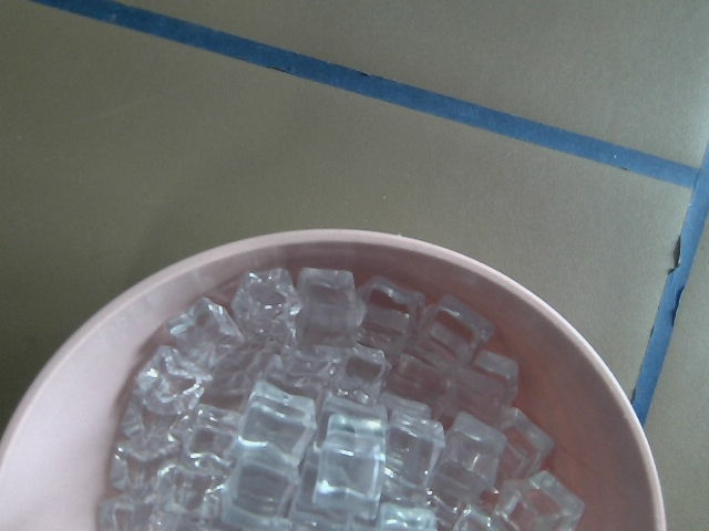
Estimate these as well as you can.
I'd like to know the width of the ice near (350,469). Report lengths in millimeters. Write numbers in words.
Answer:
Twenty-three millimetres.
The ice near (350,469), length end to end? Report lengths in millimeters. Write numbers in words.
Answer:
Thirty-three millimetres.
The ice near (350,469) is how far from the camera? Report lengths in millimeters. Write numbers in words.
Answer:
One hundred eighty-six millimetres.
